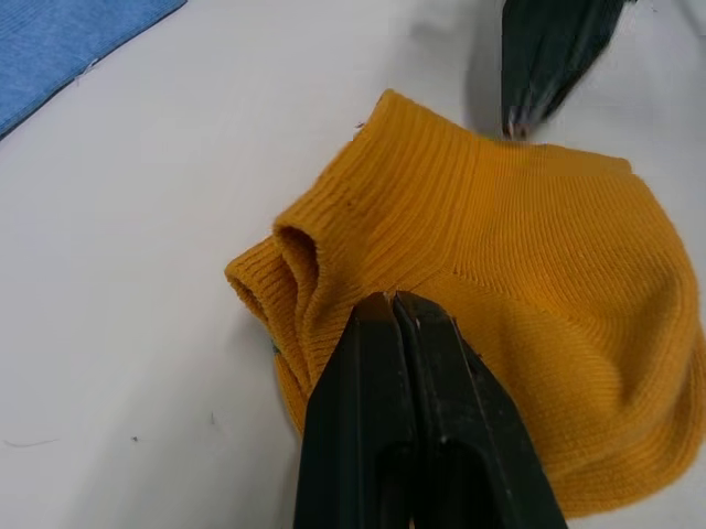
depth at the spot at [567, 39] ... 5.0 inches
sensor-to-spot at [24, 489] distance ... 3.8 inches
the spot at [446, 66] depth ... 7.0 inches
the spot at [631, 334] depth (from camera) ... 3.4 inches
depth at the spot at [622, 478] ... 2.9 inches
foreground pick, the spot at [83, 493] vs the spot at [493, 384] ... the spot at [493, 384]
